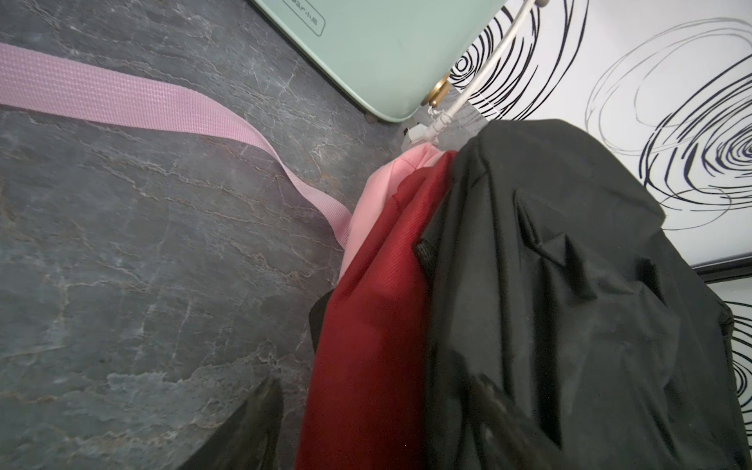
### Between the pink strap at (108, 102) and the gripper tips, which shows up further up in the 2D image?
the pink strap at (108, 102)

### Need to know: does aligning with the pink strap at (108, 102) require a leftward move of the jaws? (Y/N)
Y

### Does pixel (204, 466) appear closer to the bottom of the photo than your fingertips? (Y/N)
Y

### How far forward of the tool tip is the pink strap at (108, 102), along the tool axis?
10.1 centimeters

